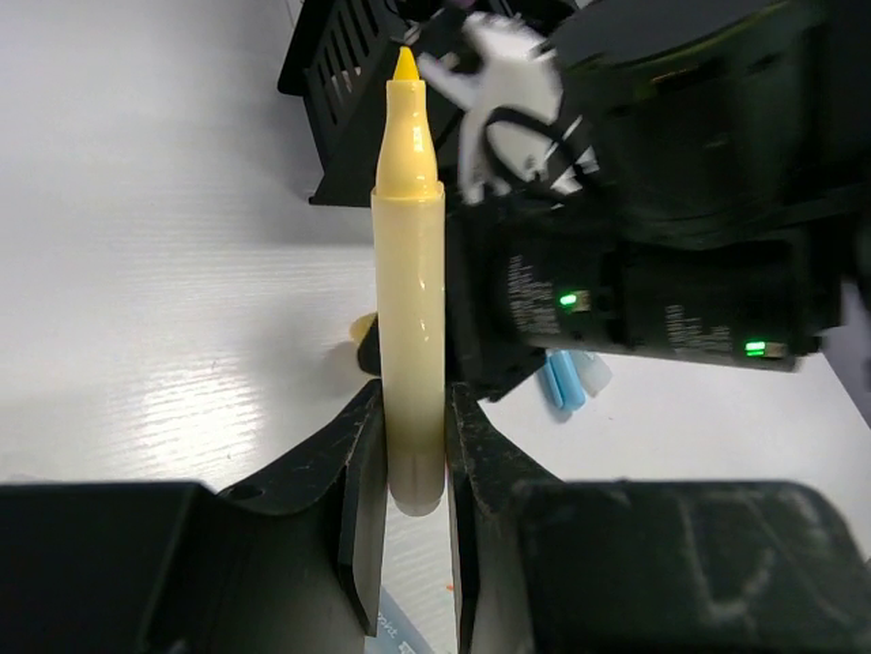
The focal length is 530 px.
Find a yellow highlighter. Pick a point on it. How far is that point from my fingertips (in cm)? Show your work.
Where the fingertips would meet: pixel (418, 392), depth ≈ 14.9 cm
Yellow highlighter: pixel (410, 191), depth ≈ 9.5 cm
Ahead = object depth - fingertip depth = 9.5 - 14.9 = -5.4 cm
Right of the fingertips ≈ 0.1 cm
Down from the fingertips ≈ -4.2 cm
Total distance = sqrt(ahead^2 + right^2 + down^2) = sqrt((-5.4)^2 + 0.1^2 + (-4.2)^2) = 6.8 cm
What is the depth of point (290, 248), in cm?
32.6
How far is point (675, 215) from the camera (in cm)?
12.9
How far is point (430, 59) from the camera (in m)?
0.203
